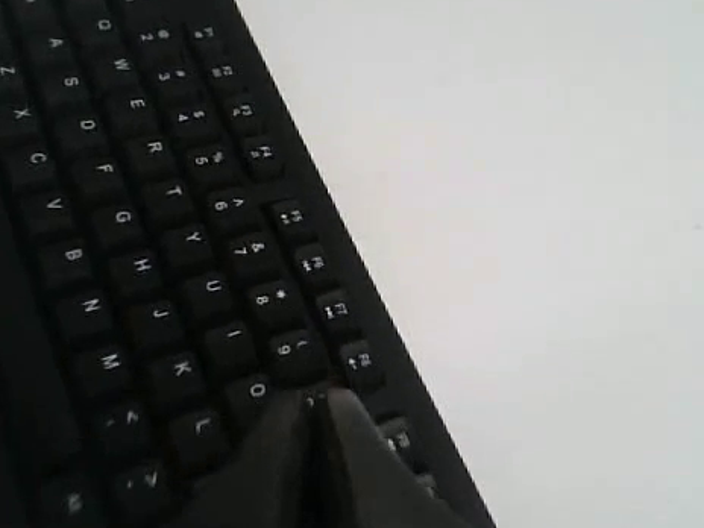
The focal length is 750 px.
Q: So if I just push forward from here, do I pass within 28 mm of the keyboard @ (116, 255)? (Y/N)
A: N.
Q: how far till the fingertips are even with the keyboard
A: Roughly 127 mm.
